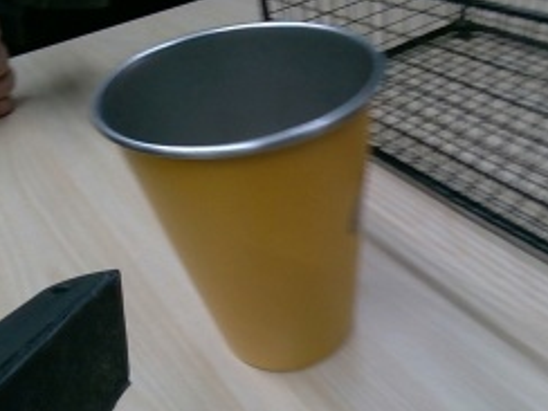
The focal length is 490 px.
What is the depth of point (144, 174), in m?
0.13
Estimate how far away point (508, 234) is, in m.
0.24
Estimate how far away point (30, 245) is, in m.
0.27
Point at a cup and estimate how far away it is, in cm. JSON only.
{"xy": [254, 192], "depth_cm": 12.6}
